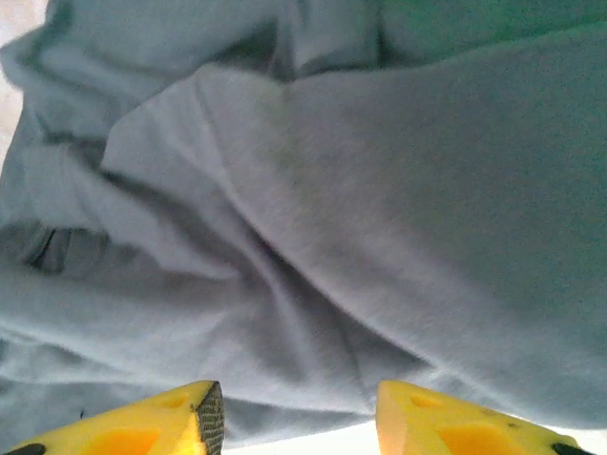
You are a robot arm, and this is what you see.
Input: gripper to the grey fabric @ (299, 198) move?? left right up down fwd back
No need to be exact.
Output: right: 0cm, up: 3cm, forward: 7cm
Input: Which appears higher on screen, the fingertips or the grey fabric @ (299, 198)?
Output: the grey fabric @ (299, 198)
